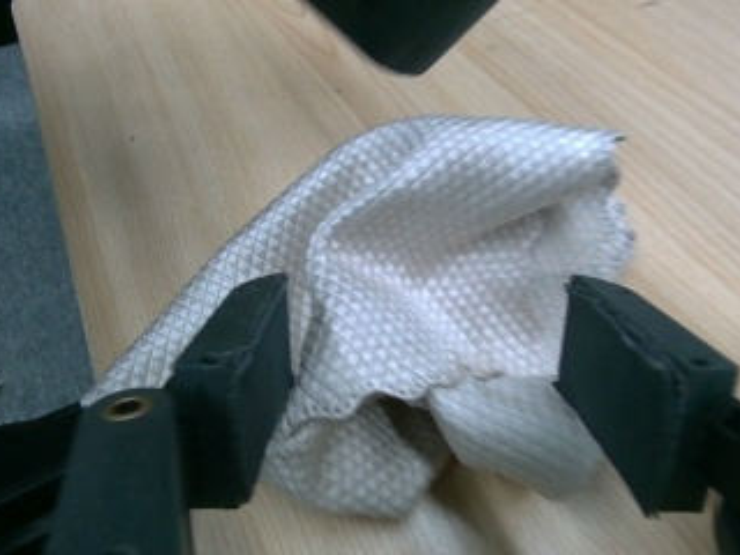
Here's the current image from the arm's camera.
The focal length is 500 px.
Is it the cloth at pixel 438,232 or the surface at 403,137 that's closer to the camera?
I'd say the cloth at pixel 438,232.

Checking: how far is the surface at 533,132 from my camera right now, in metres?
It's roughly 0.116 m from the lens.

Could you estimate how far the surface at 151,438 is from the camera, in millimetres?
I'd say 61 mm.

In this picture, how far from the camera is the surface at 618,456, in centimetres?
I'd estimate 7.8 cm.

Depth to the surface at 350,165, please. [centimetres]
I'd say 12.9 cm.

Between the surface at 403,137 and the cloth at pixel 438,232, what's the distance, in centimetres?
roughly 3.3 cm

